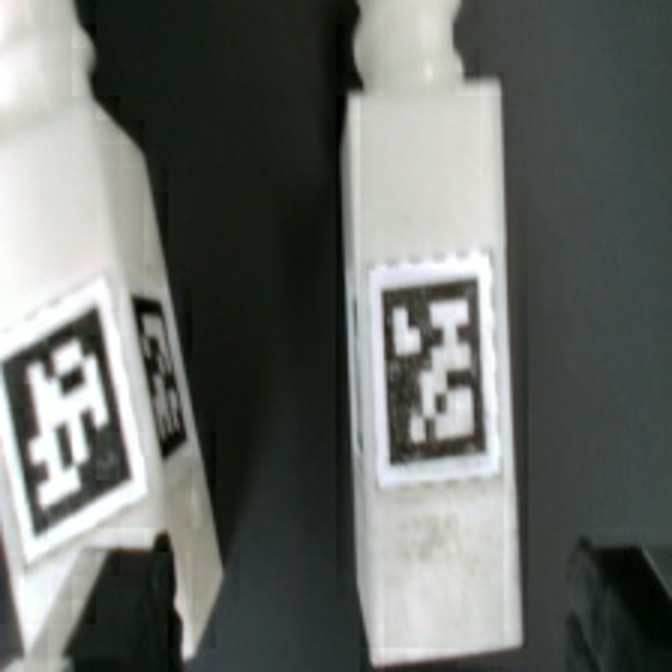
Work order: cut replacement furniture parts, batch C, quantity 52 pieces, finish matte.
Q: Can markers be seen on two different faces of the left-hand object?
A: Yes, on two faces.
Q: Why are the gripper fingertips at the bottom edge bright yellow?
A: They aren't yellow; they're black.
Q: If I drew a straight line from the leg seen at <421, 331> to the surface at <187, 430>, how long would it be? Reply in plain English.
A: Estimated: 57 mm.
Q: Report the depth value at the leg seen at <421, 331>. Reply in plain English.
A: That's 92 mm.
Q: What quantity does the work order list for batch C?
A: The work order lists 52 pieces.
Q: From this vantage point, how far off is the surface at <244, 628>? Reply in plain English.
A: It's about 119 mm away.
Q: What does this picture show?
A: Two white, square-sided legs with rounded, turned upper parts and black-and-white square markers are seen against a dark surface, with gripper fingertips at the bottom edge.
